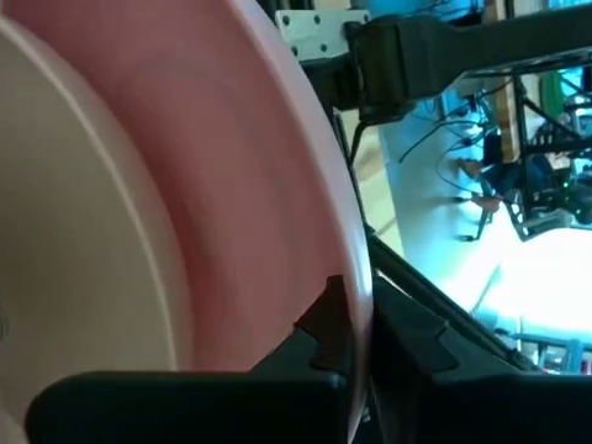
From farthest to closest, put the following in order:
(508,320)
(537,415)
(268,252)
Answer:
(508,320), (268,252), (537,415)

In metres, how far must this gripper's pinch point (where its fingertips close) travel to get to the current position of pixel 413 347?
0.04

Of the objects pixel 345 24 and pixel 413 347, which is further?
pixel 345 24

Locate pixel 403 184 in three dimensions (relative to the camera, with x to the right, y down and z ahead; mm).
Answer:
(624, -217, 2273)

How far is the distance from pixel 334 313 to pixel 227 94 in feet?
0.24

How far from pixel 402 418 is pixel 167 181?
120mm

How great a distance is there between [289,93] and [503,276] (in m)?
3.93

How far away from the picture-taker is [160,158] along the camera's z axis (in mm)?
149

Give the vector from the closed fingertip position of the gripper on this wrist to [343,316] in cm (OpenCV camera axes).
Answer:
(-0.7, -0.1, -3.0)

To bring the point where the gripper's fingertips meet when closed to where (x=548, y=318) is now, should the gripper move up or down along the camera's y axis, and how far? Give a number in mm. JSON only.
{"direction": "down", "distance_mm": 849}

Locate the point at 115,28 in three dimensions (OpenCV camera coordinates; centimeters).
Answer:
(-5.9, -6.3, 13.3)

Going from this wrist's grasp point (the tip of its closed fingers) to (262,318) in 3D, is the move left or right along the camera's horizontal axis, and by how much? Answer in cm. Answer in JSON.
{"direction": "left", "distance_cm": 2.8}

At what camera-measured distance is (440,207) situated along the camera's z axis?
2674mm

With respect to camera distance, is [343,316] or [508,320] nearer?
[343,316]

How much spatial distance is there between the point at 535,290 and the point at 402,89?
12.273 ft

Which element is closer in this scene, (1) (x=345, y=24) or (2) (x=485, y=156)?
(1) (x=345, y=24)

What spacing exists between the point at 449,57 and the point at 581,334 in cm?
395.3

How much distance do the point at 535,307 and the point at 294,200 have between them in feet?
13.29

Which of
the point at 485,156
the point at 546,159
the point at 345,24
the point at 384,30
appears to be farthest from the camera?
the point at 485,156

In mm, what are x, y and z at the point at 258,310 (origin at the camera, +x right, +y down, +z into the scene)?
(-13, 32, 144)

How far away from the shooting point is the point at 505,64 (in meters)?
0.35

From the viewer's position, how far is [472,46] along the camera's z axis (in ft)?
1.13

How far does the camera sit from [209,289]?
158 mm

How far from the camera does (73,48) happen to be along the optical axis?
14.6 cm

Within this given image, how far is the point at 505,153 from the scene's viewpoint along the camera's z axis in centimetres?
165.7

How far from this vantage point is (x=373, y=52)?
35.3cm

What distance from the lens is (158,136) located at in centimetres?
14.5
